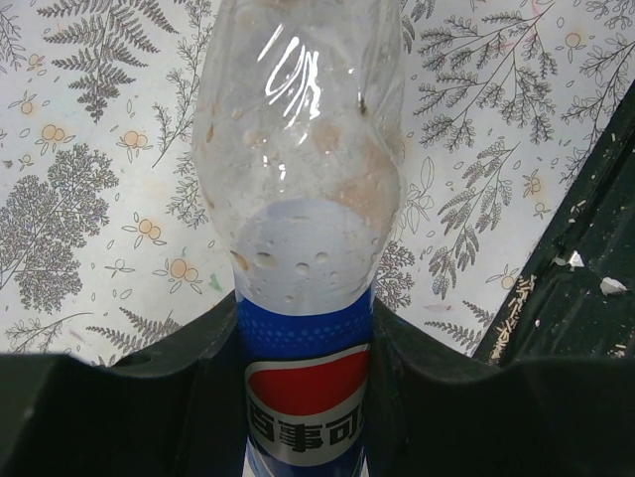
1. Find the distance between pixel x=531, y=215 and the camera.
The depth is 24.7 centimetres.
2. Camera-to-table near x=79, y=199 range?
I'd say 26.7 centimetres.
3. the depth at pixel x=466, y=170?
It's roughly 25.0 centimetres from the lens.
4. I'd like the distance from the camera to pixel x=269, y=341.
Approximately 8.7 centimetres.
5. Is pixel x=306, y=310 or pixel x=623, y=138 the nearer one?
pixel x=306, y=310
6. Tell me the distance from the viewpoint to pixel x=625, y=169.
Close to 24.8 centimetres.
